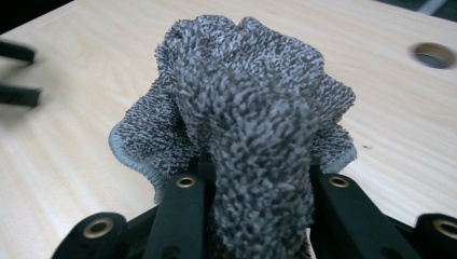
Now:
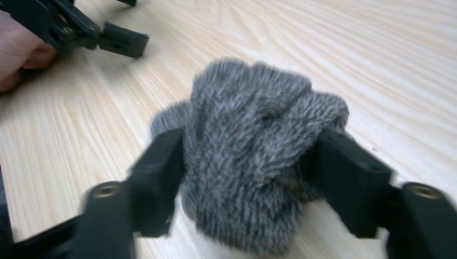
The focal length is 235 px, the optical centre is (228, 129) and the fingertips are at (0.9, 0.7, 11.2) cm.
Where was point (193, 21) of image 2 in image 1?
[82, 75]
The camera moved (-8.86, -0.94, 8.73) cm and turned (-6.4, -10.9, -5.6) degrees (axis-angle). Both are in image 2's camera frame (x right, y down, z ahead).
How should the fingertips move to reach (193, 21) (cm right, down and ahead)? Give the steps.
In image 1: (82, 75)
Lens distortion: small
With the camera's turn undone = (82, 75) rotated by (6.4, 10.9, 5.6) degrees = (141, 42)
Disparity in x = 141 - 193 = -52 px
Pixels from centre = 141 - 228 = -87 px
Depth = (focal length × move right - pixels from centre × move ahead) / disparity = (235 × (-8.86) - (-87) × 8.73) / (-52) = (-2082.1 - (-759.51)) / (-52) = -1322.59 / (-52) = 25.4 cm
Right of the camera = (x - centre x) × depth / focal length = (193 - 228) × 25.4 / 235 = -3.8 cm
Down from the camera = (y - centre y) × depth / focal length = (21 - 129) × 25.4 / 235 = -11.7 cm
From the fingertips = (right, down, depth) - fingertips = (-3.8, -11.7, 25.4) - (0.9, 0.7, 11.2) = (-4.7, -12.4, 14.2) cm
Between the fingers? no
